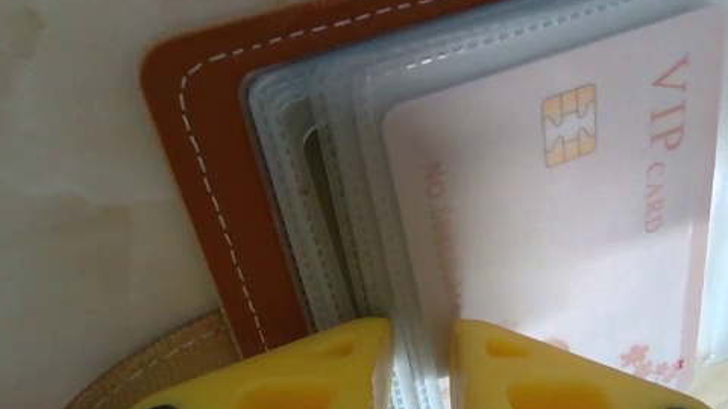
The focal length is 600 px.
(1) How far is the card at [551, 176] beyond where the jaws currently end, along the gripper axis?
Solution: 0.6 centimetres
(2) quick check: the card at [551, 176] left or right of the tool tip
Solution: right
